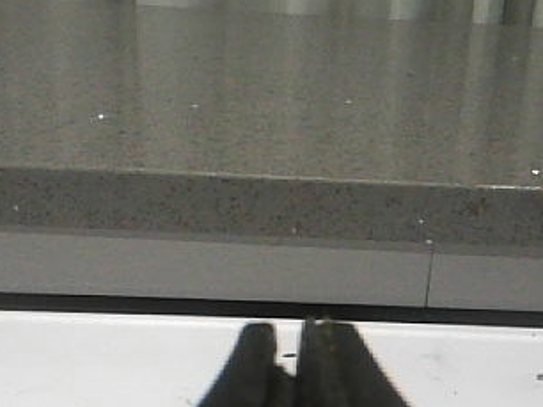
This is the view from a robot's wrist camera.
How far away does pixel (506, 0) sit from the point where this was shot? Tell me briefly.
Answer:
About 113.7 cm from the camera.
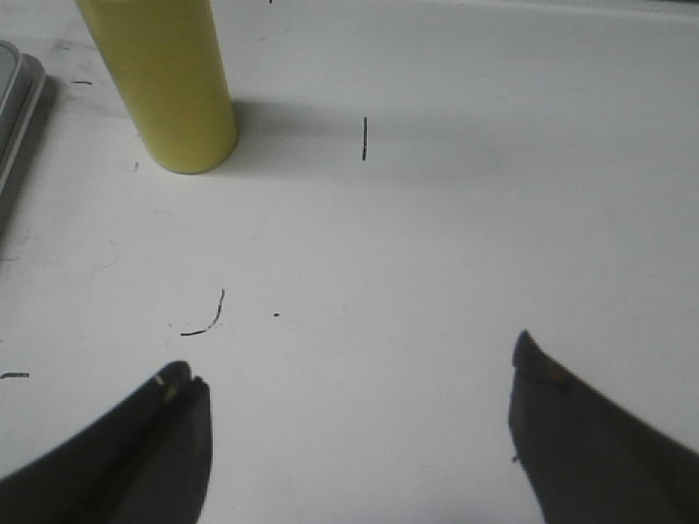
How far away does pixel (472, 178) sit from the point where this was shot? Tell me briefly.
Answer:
About 37.8 cm from the camera.
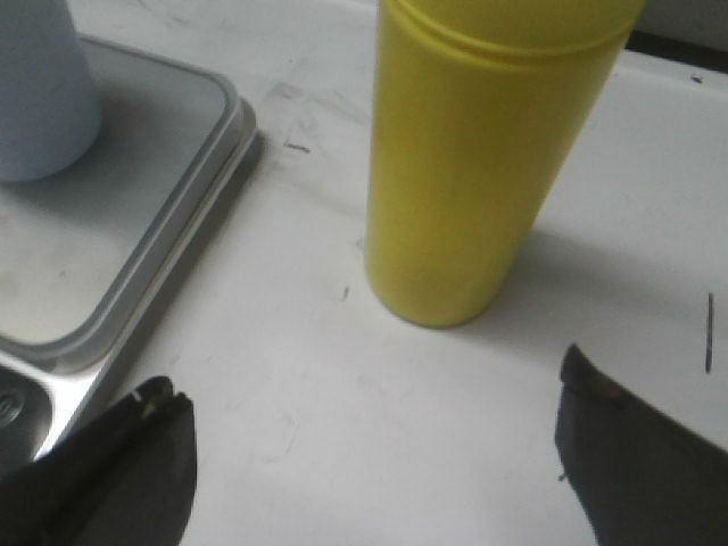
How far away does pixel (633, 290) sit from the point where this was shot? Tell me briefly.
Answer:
About 25.7 cm from the camera.
